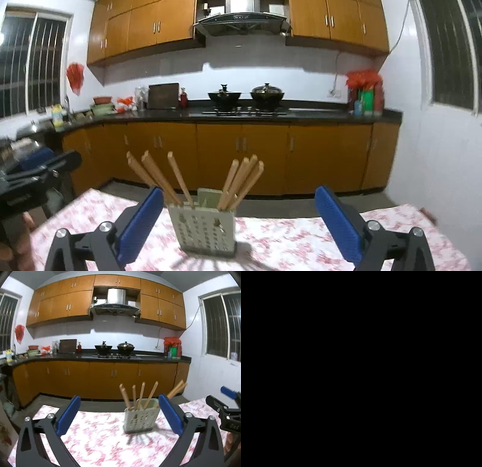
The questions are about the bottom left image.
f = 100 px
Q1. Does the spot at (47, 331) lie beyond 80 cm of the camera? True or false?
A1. True.

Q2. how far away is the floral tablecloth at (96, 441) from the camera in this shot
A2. 28.7 cm.

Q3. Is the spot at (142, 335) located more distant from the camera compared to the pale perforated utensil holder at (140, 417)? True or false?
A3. True.

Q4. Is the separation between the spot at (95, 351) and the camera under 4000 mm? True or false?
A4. True.

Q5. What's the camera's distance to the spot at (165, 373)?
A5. 161.3 cm.

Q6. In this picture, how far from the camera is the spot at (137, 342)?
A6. 199.7 cm.

